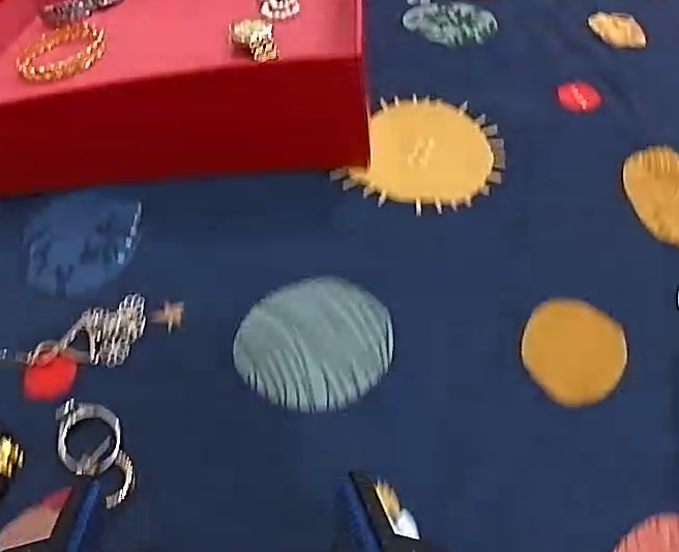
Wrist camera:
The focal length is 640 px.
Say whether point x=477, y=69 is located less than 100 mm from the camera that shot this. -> no
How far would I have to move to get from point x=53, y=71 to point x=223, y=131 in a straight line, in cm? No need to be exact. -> Roughly 17 cm.
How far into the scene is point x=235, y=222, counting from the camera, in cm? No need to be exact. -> Close to 23 cm.
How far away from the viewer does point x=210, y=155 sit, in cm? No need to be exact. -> Somewhere near 24 cm.
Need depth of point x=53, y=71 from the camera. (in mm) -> Looks like 329 mm.
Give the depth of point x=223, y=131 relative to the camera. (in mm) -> Approximately 231 mm.
